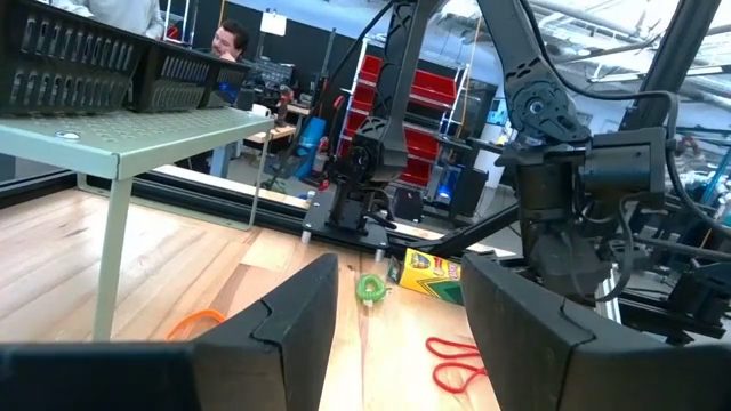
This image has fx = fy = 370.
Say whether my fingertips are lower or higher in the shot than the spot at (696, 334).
The fingertips are higher in the shot.
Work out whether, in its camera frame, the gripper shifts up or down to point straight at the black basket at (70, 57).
That's a move up.
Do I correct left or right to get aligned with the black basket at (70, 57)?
Hmm, left.
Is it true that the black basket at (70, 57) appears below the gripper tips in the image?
No.
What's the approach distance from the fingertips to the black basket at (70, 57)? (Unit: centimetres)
Something like 10.5 cm.
